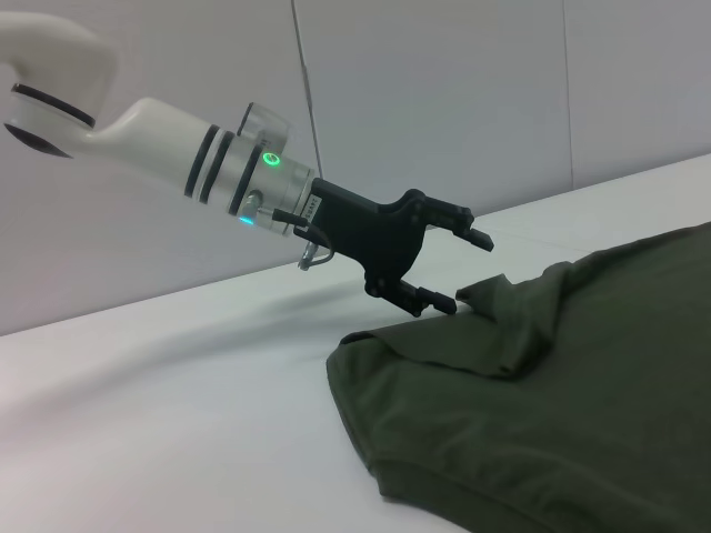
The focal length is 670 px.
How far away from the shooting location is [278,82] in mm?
779

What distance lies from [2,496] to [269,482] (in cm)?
16.7

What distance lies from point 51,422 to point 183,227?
0.317 m

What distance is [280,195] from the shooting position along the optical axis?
1.682 feet

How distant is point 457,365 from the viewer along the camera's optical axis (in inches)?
18.42

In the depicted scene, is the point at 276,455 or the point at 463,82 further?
the point at 463,82

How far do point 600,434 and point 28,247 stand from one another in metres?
0.597

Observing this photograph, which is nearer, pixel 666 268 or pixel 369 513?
pixel 369 513

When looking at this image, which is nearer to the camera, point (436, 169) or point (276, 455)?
point (276, 455)

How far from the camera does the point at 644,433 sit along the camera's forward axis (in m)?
0.358

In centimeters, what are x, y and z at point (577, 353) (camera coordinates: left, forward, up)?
(-14.6, 46.1, -5.8)

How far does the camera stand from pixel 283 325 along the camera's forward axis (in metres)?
0.620

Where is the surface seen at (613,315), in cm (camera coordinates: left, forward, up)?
(-19.0, 51.0, -3.6)

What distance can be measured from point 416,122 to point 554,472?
1.995 feet

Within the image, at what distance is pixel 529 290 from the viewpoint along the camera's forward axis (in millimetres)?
565

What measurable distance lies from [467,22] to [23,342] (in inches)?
25.06

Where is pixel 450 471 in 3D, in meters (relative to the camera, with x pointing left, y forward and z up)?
(-0.045, 0.346, -0.104)

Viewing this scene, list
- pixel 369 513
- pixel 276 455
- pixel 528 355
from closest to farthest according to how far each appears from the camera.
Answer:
pixel 369 513 < pixel 276 455 < pixel 528 355

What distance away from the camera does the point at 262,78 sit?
77.1 centimetres

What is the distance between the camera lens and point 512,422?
383mm

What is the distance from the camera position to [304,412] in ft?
1.490

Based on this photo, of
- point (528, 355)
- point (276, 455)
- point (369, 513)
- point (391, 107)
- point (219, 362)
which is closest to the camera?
point (369, 513)

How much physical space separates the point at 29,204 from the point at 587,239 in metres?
0.588
